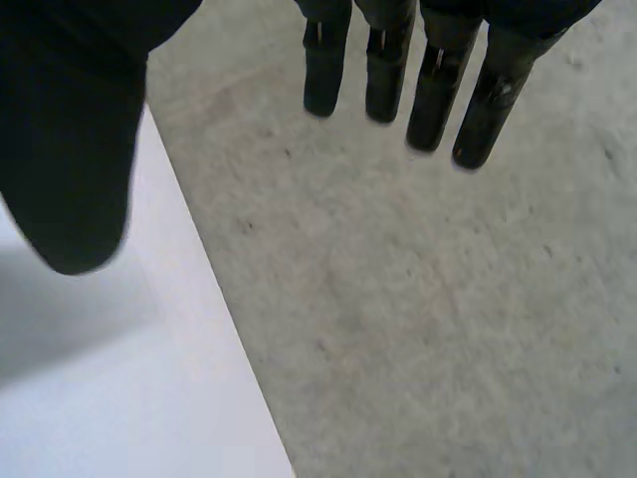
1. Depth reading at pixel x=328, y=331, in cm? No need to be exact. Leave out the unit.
56
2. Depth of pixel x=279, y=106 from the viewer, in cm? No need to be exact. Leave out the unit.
57
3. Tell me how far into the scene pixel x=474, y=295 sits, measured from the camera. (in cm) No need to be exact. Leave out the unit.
54
